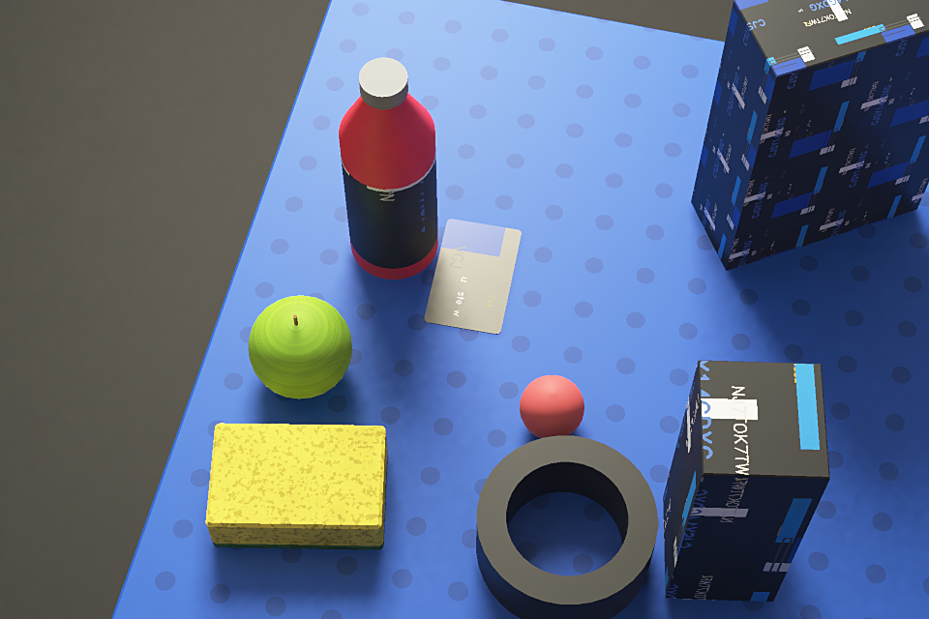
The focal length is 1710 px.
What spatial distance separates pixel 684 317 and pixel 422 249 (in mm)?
188

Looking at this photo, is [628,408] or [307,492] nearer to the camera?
[307,492]

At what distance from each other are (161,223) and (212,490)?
3.002ft

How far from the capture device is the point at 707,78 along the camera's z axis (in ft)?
4.22

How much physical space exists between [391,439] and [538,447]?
11.0 cm

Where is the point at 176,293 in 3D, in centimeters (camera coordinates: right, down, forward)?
(-32.0, -1.8, 190.7)

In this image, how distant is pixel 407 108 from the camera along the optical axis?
3.504ft

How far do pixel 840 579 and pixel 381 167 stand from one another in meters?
0.39

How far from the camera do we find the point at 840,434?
1.14m

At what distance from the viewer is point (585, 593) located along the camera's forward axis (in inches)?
40.88

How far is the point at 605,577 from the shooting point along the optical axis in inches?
41.07

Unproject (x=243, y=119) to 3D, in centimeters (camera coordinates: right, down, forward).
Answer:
(-26.1, -22.4, 202.3)

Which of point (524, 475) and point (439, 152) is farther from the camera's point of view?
point (439, 152)

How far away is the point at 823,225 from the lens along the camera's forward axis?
1.20 m

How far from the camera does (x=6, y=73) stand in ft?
6.75

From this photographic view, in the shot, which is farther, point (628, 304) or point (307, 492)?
point (628, 304)

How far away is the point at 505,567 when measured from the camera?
3.433ft

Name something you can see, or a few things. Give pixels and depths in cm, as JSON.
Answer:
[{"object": "ball", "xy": [552, 406], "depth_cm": 110.8}]
